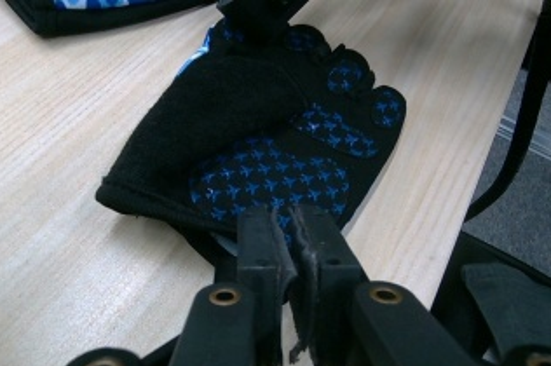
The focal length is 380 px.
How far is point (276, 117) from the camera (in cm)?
12.8
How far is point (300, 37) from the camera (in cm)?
16.0
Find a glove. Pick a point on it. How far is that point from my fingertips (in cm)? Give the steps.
Where the fingertips would meet: at (283, 234), depth ≈ 11.4 cm
Glove: at (267, 131), depth ≈ 12.9 cm
Ahead = object depth - fingertip depth = 12.9 - 11.4 = 1.5 cm
Right of the fingertips ≈ -0.4 cm
Down from the fingertips ≈ -3.4 cm
Total distance = √(ahead² + right² + down²) = √(1.5² + (-0.4)² + (-3.4)²) = 3.7 cm
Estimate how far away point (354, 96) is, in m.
0.150
